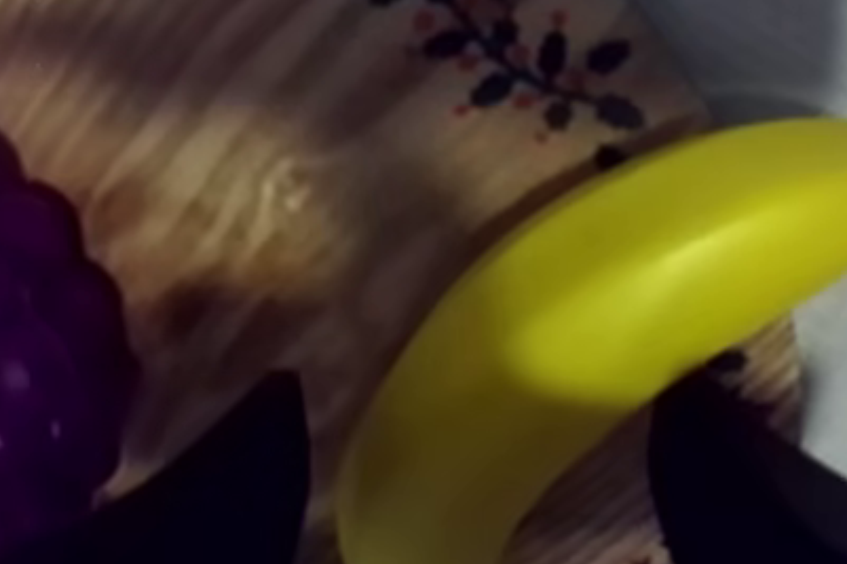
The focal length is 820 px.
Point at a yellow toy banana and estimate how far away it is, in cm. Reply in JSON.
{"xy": [679, 252], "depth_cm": 12.0}
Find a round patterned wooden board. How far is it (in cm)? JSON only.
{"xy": [288, 45], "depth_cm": 14.9}
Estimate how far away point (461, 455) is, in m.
0.135
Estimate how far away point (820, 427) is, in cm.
18.0
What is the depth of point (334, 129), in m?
0.155
